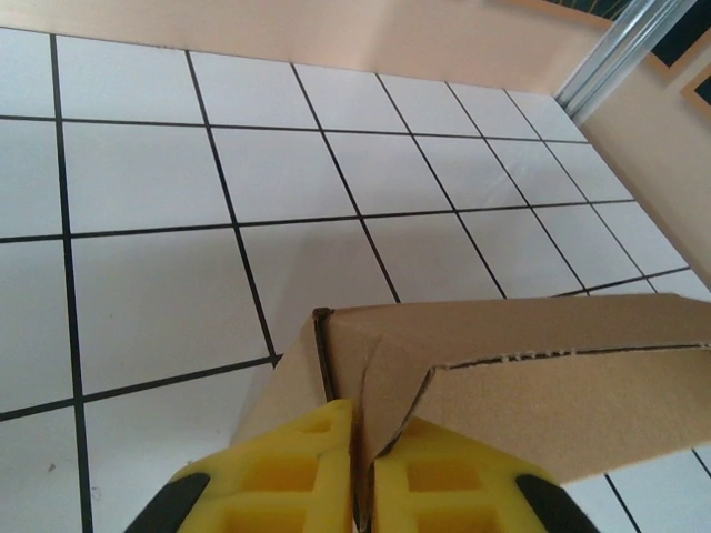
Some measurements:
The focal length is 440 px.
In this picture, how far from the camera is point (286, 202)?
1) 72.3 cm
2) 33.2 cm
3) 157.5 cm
2
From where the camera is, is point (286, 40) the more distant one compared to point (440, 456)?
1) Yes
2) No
1
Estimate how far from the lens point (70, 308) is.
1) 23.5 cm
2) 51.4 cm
1
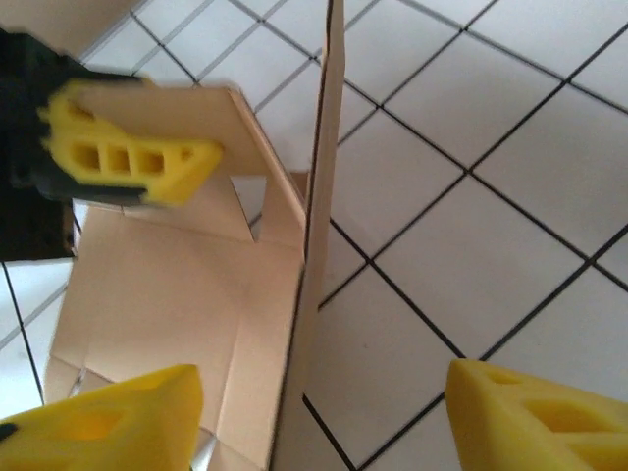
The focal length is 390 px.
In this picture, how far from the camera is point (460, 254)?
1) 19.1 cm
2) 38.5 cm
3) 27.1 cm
3
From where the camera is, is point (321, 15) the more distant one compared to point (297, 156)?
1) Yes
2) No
1
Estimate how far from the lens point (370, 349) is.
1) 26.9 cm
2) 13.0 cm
1
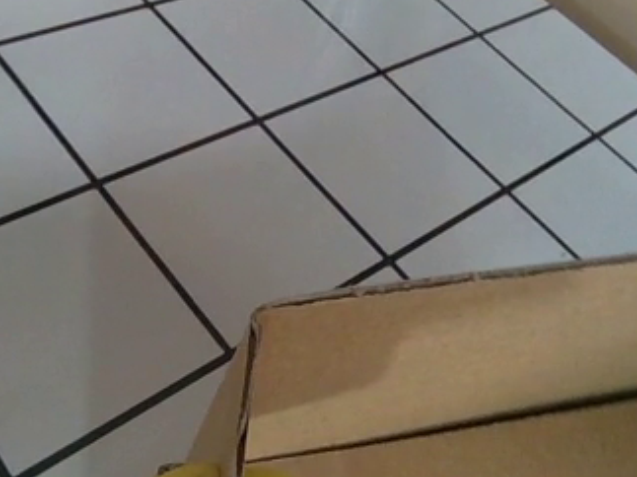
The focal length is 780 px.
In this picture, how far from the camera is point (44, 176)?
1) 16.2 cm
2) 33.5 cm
2
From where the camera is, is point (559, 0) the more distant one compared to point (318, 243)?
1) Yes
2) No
1
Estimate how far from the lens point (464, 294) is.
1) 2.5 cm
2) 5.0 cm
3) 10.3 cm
3
